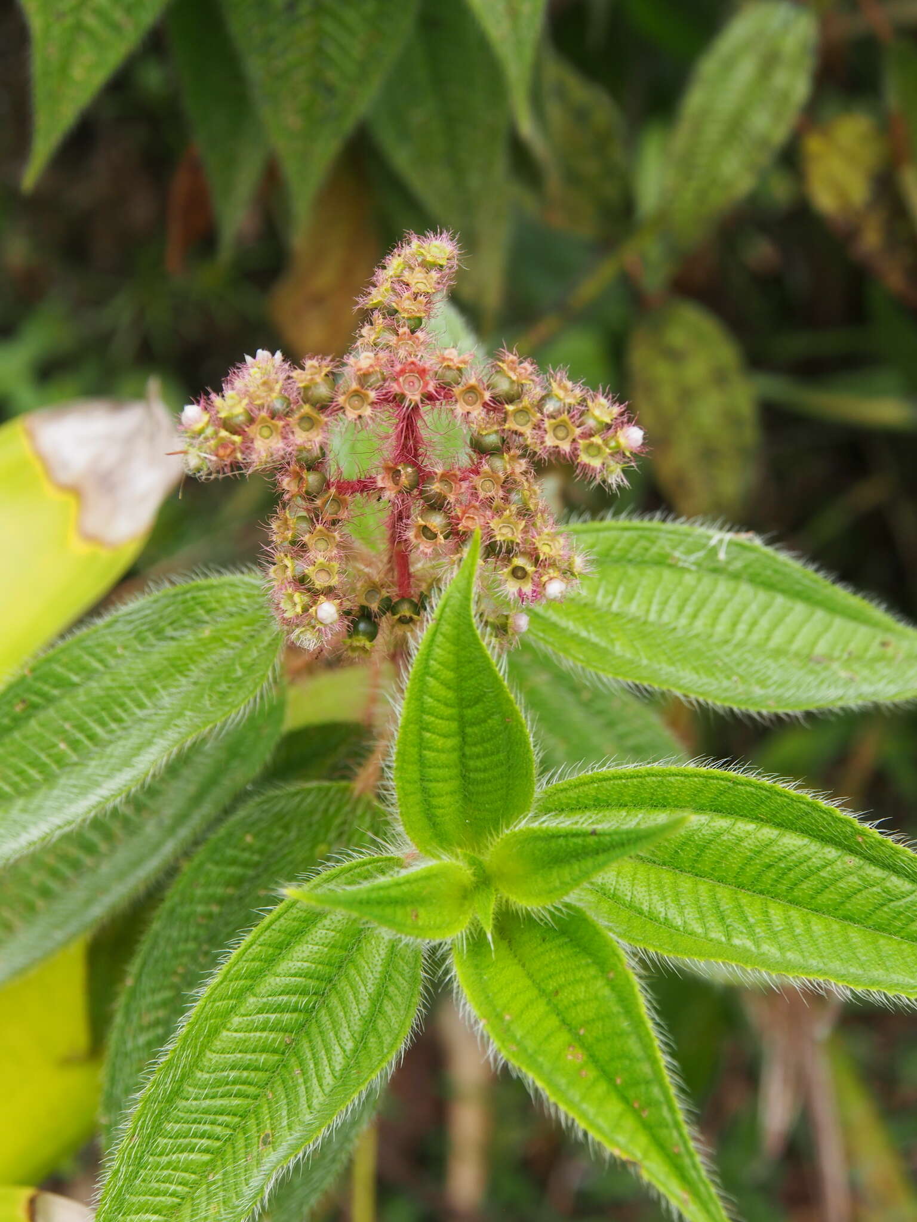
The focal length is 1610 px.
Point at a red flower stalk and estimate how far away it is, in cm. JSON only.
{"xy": [410, 465], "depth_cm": 19.7}
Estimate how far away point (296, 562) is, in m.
0.194
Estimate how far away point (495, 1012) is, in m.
0.185
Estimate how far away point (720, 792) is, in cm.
19.4
